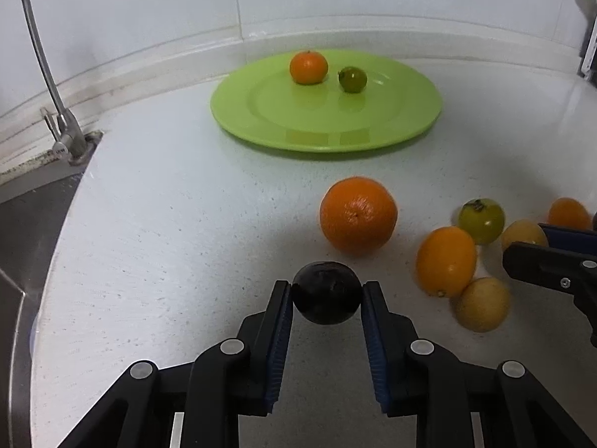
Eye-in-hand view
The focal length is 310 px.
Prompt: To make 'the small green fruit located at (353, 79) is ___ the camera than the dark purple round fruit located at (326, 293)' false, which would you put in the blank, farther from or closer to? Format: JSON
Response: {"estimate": "closer to"}

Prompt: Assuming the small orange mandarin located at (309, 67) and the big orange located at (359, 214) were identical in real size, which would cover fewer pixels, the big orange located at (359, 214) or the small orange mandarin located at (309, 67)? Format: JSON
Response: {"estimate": "the small orange mandarin"}

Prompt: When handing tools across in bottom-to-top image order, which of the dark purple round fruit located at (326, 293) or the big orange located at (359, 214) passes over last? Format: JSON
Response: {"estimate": "the big orange"}

